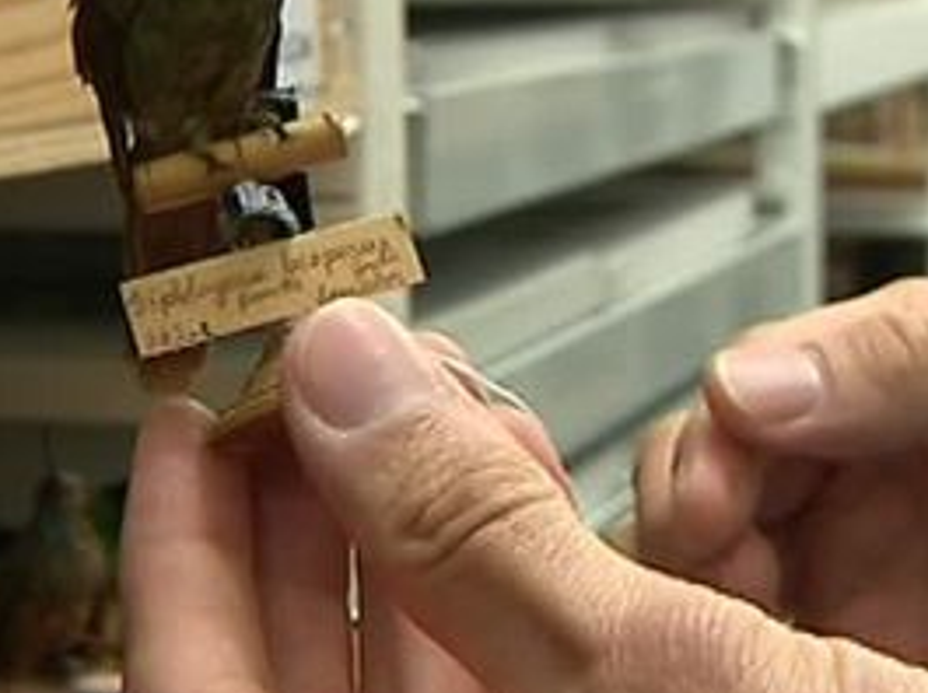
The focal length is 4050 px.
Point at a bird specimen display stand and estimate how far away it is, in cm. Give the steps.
Location: (253, 271)
Opposite edges: (166, 390), (348, 127)
Size in pixels = sqrt((348 - 166)^2 + (390 - 127)^2) = 320 px
Actual size ≈ 4.8 cm
Distance from the camera = focal length * actual size / size in pixels = 4050 * 4.8 / 320 = 60.8 cm
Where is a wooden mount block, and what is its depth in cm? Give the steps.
Location: (239, 162)
Opposite edges: (134, 194), (351, 127)
Size in pixels = sqrt((351 - 134)^2 + (194 - 127)^2) = 227 px
Actual size ≈ 3.4 cm
Distance from the camera = focal length * actual size / size in pixels = 4050 * 3.4 / 227 = 60.7 cm
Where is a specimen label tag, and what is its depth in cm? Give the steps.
Location: (271, 285)
Opposite edges: (127, 320), (414, 246)
Size in pixels = sqrt((414 - 127)^2 + (320 - 246)^2) = 296 px
Actual size ≈ 4.4 cm
Distance from the camera = focal length * actual size / size in pixels = 4050 * 4.4 / 296 = 60.2 cm
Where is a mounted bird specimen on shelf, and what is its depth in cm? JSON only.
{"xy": [204, 68], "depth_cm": 59.5}
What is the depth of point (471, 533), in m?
0.583
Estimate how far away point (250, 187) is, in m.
0.604
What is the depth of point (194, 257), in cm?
60.3
